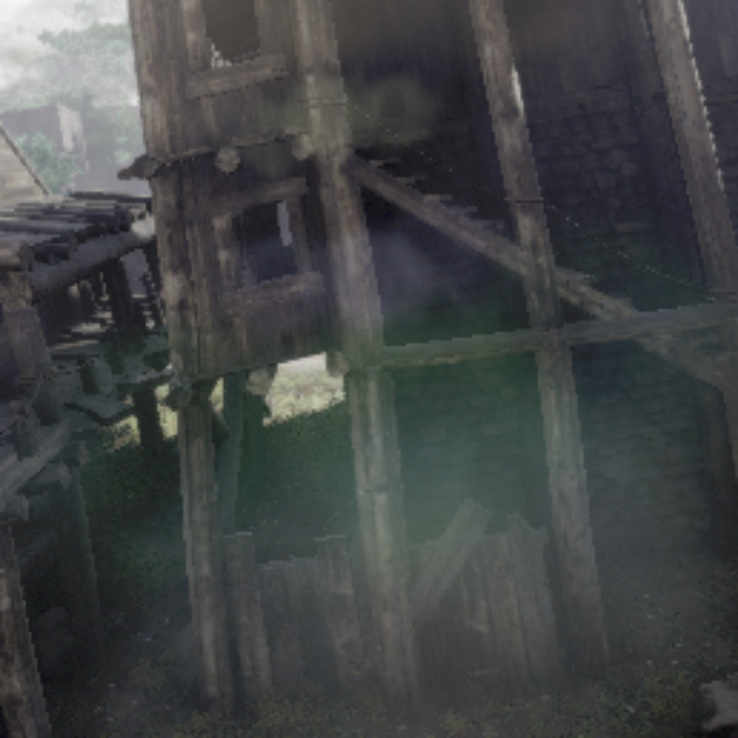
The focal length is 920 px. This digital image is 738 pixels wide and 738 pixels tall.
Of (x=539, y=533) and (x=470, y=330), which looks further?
(x=470, y=330)

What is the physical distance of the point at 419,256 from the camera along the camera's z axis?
13661mm

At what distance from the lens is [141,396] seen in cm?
1762

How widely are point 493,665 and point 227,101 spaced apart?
7.80m

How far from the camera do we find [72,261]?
48.5ft

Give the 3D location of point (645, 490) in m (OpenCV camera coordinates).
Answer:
(4.08, 1.65, 14.33)

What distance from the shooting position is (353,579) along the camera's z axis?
12229mm

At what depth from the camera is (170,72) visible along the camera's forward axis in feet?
36.8

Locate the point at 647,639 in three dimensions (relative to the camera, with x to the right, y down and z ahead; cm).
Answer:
(356, 330, 1279)

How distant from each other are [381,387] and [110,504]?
760 cm

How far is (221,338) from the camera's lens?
11.7 metres

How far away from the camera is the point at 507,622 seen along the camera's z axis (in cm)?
1224

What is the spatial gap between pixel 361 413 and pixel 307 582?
228 centimetres

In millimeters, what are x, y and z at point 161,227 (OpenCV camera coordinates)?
(-2641, -1841, 11426)

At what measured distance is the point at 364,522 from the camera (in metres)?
11.9

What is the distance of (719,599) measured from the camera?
1334cm

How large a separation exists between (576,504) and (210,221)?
18.9 ft

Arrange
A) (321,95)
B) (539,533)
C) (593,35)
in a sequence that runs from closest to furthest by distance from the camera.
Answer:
(321,95)
(539,533)
(593,35)

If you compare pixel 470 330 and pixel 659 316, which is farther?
pixel 470 330

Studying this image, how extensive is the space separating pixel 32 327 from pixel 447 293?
596cm

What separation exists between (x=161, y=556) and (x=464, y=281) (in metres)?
6.37

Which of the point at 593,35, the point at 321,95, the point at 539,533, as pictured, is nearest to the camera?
the point at 321,95

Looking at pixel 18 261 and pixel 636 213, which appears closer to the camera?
pixel 18 261
